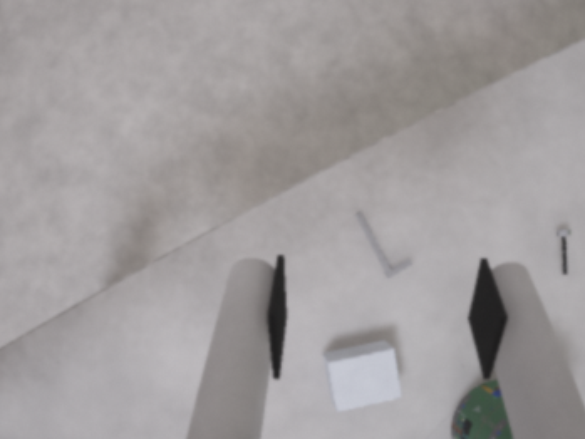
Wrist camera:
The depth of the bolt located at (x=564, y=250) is 39.5 cm.
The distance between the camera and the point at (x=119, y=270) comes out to 112.1 cm.
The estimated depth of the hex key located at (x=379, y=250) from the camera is 38.5 cm.
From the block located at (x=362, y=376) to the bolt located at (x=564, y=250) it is 19.5 cm.
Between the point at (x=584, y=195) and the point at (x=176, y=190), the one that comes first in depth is the point at (x=584, y=195).
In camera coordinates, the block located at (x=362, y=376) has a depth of 35.6 cm.
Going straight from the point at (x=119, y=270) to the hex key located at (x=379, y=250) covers 86.2 cm.
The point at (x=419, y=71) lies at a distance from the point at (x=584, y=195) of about 84.4 cm.
